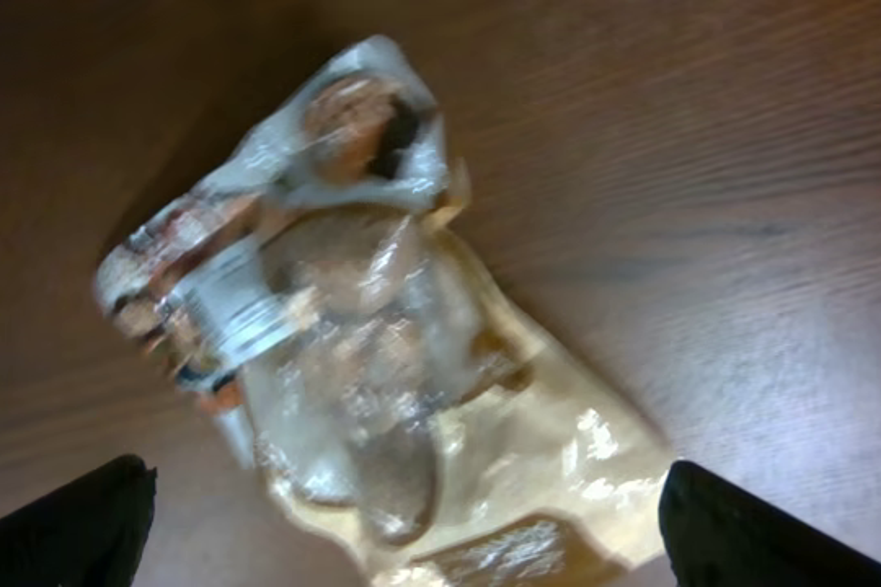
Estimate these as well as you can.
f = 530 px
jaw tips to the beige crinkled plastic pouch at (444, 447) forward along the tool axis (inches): 3.1
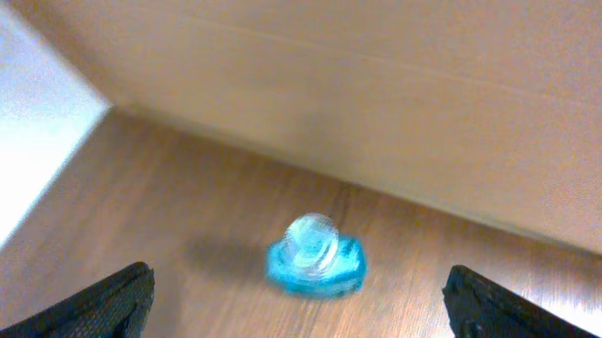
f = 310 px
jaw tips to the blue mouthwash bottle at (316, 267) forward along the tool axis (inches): 5.0
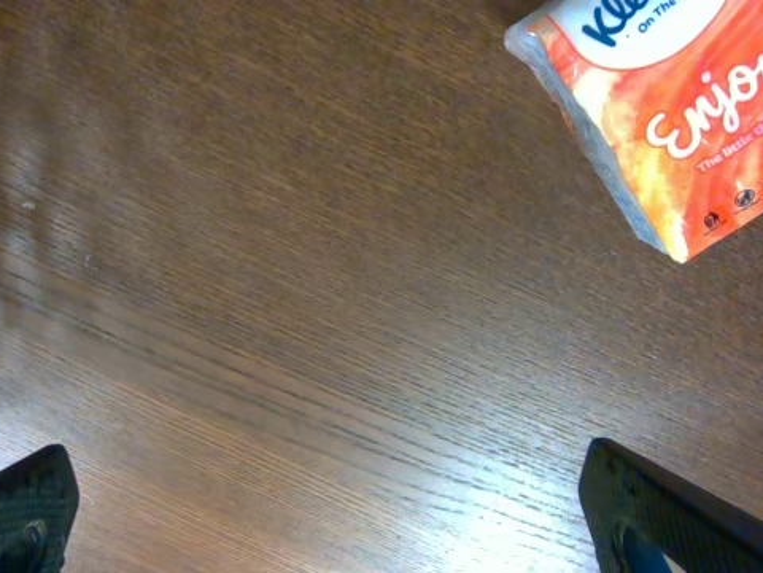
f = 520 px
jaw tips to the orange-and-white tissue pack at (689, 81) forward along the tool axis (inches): 2.1
